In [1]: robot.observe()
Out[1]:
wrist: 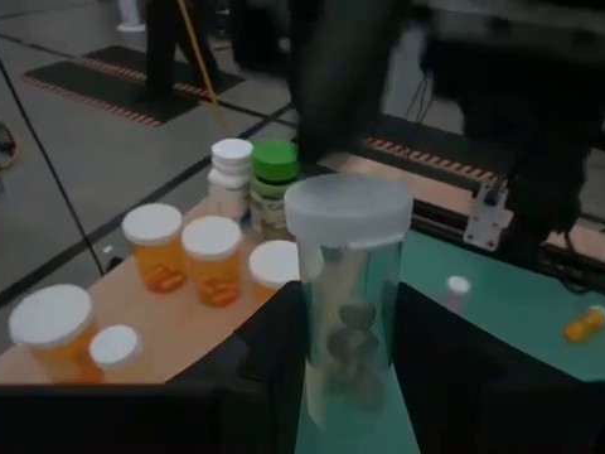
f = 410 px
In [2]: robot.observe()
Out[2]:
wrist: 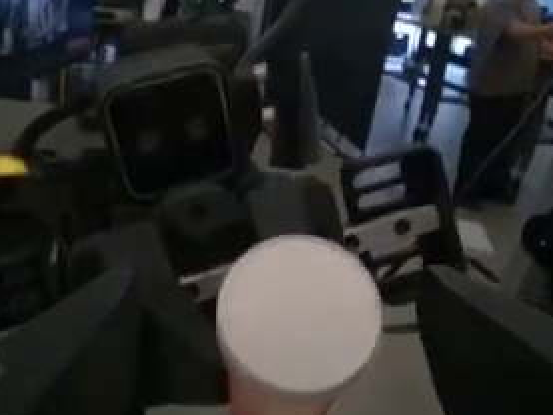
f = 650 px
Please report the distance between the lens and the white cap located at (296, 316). 9.3 centimeters
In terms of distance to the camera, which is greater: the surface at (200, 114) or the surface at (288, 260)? The surface at (200, 114)
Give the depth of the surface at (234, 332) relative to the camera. 9.2 centimeters
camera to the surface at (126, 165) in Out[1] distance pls 227.0 centimeters
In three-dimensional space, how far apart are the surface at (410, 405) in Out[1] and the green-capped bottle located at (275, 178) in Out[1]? 28.9 centimeters
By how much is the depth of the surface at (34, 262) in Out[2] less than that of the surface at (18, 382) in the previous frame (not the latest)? 5.6 centimeters
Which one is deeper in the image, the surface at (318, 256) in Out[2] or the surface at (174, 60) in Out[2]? The surface at (174, 60) in Out[2]
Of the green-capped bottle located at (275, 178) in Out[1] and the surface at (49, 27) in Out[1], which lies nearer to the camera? The green-capped bottle located at (275, 178) in Out[1]
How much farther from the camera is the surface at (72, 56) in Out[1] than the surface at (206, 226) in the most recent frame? 335.0 centimeters
